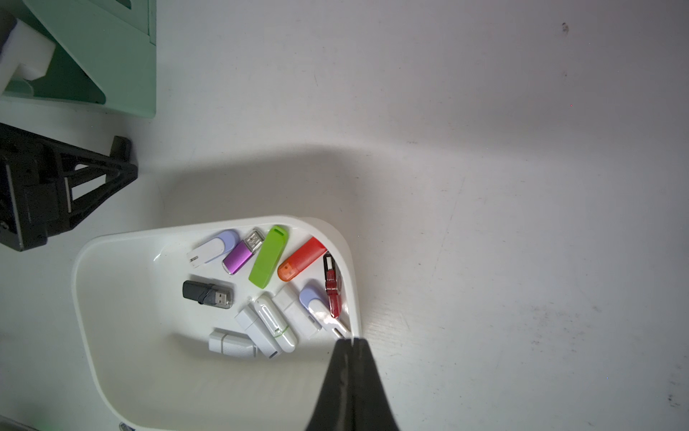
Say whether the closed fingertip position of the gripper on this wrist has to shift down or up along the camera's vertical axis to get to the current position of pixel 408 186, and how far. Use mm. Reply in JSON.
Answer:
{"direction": "up", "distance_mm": 72}

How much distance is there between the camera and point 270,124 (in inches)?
8.61

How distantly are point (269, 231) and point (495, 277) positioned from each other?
0.20 metres

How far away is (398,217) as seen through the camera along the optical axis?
8.20 inches

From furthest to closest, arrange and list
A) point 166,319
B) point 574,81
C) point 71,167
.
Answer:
point 166,319 > point 71,167 > point 574,81

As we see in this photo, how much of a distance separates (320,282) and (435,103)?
0.17m

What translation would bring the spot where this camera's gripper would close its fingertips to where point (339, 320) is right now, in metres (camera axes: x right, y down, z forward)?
(-0.006, 0.043, 0.134)

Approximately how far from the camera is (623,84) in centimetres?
16.8

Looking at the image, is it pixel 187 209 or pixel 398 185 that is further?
pixel 187 209

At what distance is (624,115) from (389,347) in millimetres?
245

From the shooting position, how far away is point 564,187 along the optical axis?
0.599ft

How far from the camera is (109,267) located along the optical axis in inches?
8.73

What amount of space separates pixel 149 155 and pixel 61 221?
8.6 cm

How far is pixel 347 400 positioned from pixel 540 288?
0.667 feet

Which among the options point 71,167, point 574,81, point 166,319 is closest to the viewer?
point 574,81

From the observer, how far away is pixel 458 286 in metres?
0.21

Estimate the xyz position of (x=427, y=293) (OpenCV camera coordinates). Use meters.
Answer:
(0.073, 0.064, 0.212)

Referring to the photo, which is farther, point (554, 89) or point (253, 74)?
point (253, 74)

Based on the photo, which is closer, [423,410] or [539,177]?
[539,177]

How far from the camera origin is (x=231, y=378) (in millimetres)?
241

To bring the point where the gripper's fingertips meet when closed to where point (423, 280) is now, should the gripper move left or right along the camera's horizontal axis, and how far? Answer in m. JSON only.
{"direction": "right", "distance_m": 0.068}

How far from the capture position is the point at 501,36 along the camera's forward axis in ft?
0.58

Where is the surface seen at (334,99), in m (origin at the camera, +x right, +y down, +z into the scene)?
(-0.009, -0.091, 0.206)

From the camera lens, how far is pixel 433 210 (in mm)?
202

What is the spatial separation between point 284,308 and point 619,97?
30.8cm

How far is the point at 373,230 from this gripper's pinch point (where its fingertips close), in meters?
0.13

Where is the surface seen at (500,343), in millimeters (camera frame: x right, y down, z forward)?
(133, 103, 207)
